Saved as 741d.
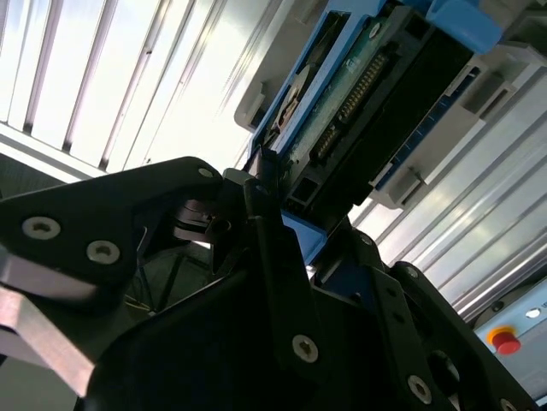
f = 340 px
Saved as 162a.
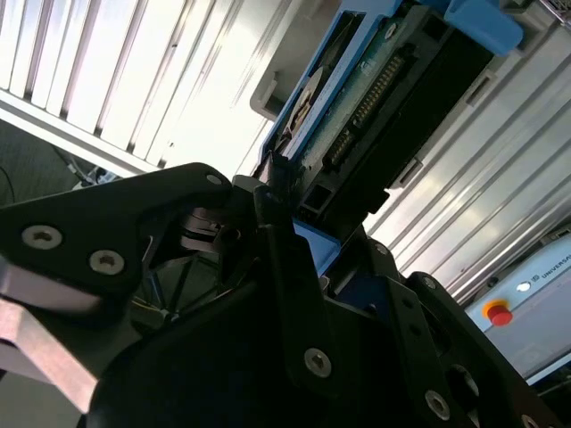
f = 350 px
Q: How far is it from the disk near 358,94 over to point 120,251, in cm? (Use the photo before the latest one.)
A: 8.5
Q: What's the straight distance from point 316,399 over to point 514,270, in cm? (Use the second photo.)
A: 51.2
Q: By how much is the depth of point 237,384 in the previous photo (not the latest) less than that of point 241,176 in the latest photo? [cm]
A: 7.0
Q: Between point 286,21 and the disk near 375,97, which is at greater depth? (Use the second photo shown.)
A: point 286,21
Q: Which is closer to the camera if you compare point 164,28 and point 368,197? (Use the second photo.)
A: point 368,197
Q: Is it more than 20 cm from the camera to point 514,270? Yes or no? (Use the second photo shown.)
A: Yes.
